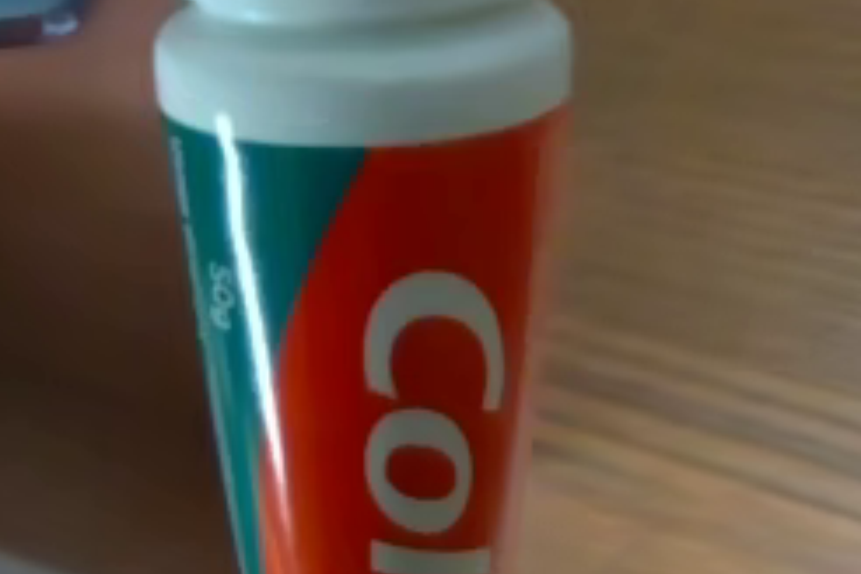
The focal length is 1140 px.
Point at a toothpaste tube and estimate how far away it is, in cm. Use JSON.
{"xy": [369, 54], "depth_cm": 5.3}
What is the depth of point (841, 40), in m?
0.209
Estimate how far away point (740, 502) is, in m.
0.253
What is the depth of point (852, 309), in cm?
22.6
